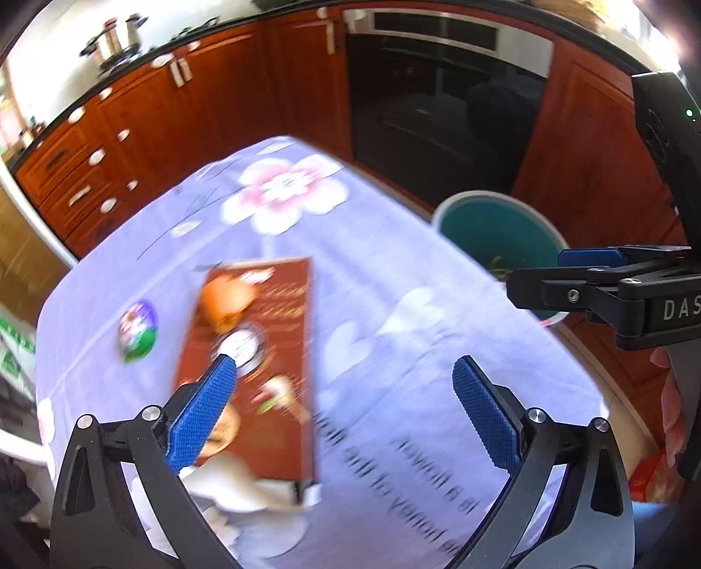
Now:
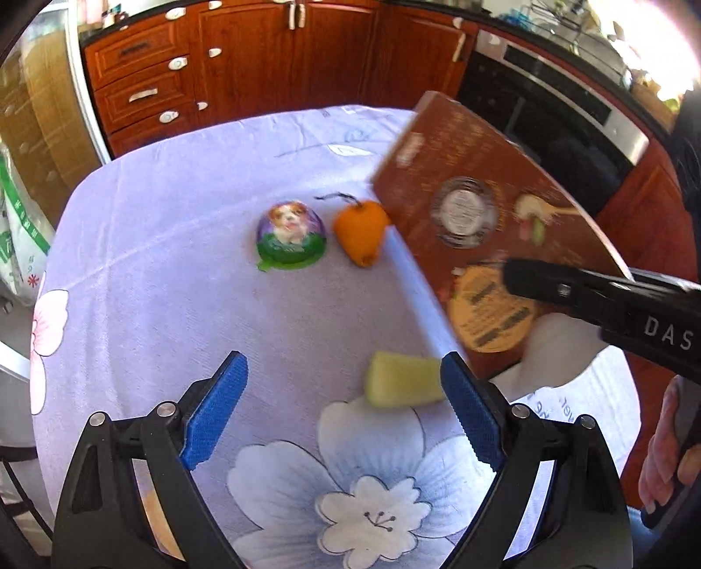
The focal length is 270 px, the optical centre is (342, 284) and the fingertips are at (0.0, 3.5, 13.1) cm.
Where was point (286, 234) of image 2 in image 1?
[125, 339]
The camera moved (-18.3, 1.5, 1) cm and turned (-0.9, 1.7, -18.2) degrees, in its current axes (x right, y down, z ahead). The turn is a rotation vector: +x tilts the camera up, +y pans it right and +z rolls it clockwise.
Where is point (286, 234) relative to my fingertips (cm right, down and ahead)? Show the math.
Same point in image 1: (125, 339)
Lens distortion: too large to triangulate
Depth by eye ≈ 17.7 cm
Right of the camera ≈ -3.8 cm
Down from the camera ≈ -3.4 cm
Offset = (right, down, depth) - fingertips = (-3.8, -3.4, 17.7) - (0.0, 3.5, 13.1) = (-3.8, -6.9, 4.6) cm
Between the fingers? no
